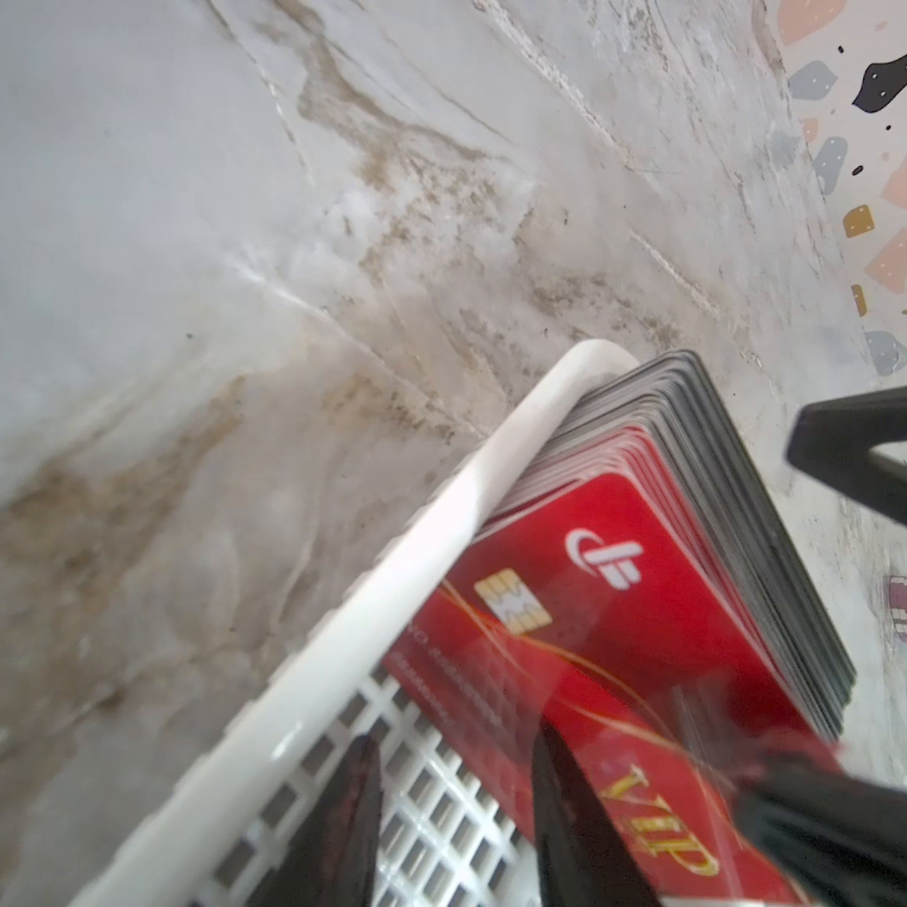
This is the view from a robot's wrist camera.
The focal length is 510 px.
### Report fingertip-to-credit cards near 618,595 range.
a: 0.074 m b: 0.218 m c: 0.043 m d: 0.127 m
c

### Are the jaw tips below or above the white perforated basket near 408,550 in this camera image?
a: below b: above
a

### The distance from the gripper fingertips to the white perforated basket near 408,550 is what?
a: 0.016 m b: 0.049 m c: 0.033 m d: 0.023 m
b

